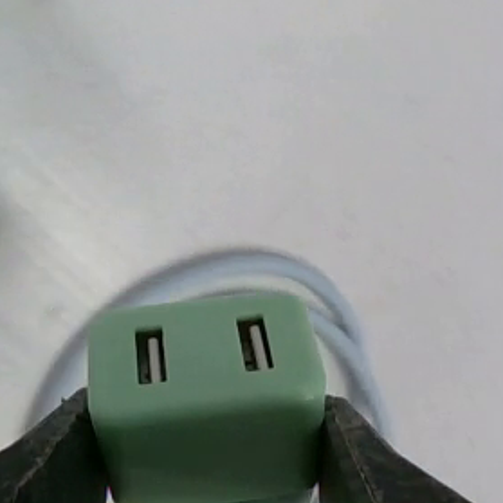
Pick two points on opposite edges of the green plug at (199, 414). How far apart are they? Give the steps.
Actual span: about 3.9 cm
Edge pixels: (94, 427), (324, 400)
Span in pixels = sqrt((324 - 94)^2 + (427 - 400)^2) = 232 px
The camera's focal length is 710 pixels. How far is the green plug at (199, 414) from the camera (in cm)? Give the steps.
Distance from the camera = focal length * actual span / span in pixels = 710 * 3.9 / 232 = 11.9 cm
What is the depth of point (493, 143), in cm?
32.3
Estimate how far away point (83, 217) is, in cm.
21.7
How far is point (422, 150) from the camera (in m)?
0.296
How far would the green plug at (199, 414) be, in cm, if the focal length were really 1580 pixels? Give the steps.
Distance from the camera = focal length * actual span / span in pixels = 1580 * 3.9 / 232 = 26.6 cm
